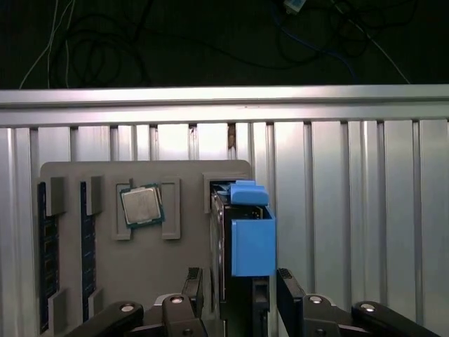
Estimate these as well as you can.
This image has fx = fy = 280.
The square metal processor chip located at [141, 201] has a width of 3.6 centimeters.
